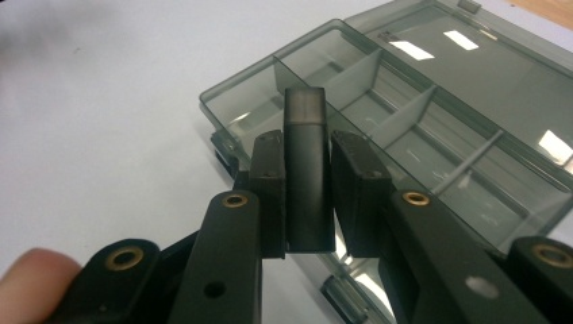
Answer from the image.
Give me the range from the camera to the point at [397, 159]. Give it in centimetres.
The camera sees the point at [397, 159] at a depth of 20.9 cm.
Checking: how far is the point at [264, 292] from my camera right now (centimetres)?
The distance from the camera to the point at [264, 292] is 17.4 cm.
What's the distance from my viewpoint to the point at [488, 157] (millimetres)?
Looking through the camera, the point at [488, 157] is about 191 mm away.
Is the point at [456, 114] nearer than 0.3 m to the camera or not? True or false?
true
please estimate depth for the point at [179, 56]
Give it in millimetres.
The point at [179, 56] sits 283 mm from the camera.
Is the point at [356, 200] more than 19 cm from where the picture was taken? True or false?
false
